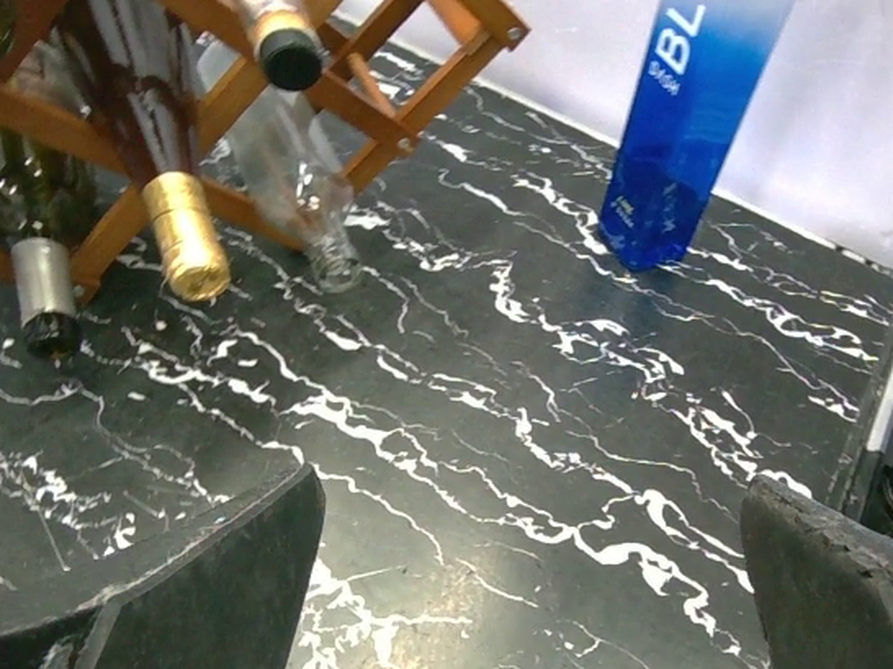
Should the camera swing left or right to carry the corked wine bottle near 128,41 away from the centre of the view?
Right

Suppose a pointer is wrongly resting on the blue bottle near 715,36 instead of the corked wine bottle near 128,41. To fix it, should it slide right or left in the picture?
Left

